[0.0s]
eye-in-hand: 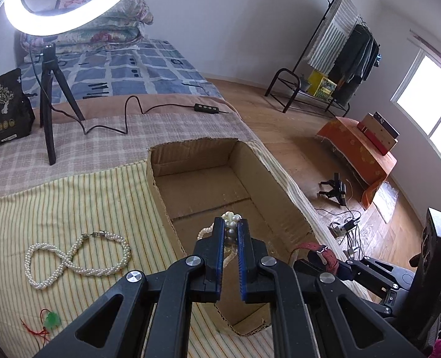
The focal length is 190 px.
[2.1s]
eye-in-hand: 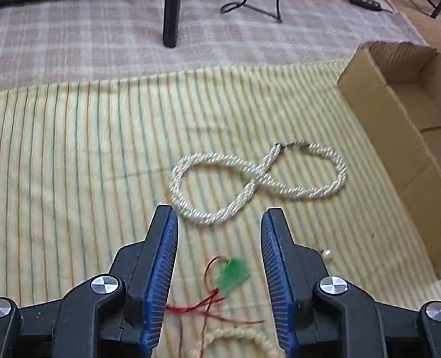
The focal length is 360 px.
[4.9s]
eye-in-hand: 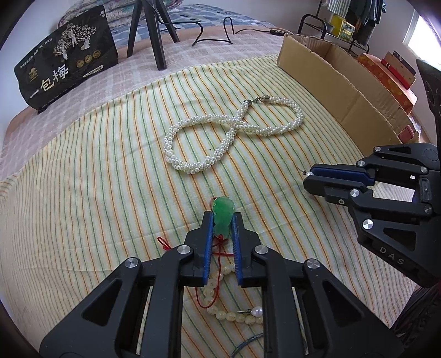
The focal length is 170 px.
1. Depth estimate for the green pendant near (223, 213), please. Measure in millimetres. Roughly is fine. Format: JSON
{"answer_mm": 119}
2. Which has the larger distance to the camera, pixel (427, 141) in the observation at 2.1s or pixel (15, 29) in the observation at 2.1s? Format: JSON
{"answer": "pixel (427, 141) in the observation at 2.1s"}
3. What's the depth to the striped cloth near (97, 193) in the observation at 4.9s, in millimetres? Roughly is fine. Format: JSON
{"answer_mm": 126}
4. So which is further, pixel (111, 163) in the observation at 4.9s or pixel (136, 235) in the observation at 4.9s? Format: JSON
{"answer": "pixel (111, 163) in the observation at 4.9s"}
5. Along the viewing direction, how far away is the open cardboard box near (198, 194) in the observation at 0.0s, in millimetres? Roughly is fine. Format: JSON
{"answer_mm": 295}
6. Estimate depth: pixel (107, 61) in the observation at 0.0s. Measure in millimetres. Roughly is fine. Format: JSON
{"answer_mm": 602}
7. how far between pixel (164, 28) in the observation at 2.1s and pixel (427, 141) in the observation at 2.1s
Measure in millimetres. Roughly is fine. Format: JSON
{"answer_mm": 338}
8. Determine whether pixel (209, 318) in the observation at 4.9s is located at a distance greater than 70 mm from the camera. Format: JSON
{"answer": true}
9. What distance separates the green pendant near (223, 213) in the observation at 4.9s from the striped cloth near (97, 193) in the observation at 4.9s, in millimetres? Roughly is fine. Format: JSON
{"answer_mm": 118}
